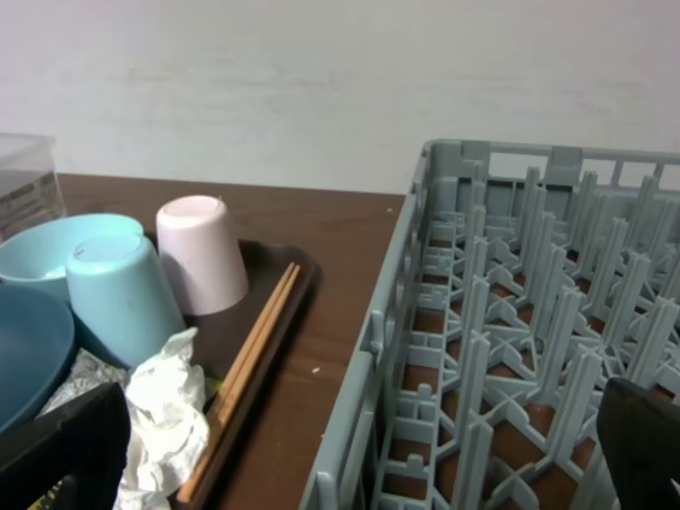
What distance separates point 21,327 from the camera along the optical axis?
1.179 ft

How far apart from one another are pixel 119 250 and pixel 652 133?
0.568 meters

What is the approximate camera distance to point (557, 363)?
28.2 centimetres

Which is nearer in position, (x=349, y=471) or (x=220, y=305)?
(x=349, y=471)

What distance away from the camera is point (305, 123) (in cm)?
59.9

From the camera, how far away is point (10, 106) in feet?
2.215

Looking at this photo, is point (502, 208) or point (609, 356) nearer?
point (609, 356)

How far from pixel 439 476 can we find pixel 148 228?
0.432 m

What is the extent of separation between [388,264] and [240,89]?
43.7cm

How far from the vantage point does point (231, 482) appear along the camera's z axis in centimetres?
26.5

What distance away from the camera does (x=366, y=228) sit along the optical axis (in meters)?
0.531

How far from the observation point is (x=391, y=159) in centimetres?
59.9

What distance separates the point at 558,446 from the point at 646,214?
278mm

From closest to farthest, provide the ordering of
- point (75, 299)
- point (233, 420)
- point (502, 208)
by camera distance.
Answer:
point (233, 420)
point (75, 299)
point (502, 208)

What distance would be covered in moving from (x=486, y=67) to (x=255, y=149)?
12.33 inches

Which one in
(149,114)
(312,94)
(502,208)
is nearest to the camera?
(502,208)

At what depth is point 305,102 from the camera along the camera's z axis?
0.585 m

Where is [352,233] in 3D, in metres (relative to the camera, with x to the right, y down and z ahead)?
(0.015, -0.025, 0.525)

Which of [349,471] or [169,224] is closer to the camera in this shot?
[349,471]

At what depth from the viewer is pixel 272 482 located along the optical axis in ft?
0.867

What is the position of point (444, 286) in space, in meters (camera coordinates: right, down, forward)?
(0.094, 0.029, 0.409)

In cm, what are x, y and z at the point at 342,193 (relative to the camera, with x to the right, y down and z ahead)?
(0.4, -8.4, 62.5)

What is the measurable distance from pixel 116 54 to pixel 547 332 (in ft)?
1.993
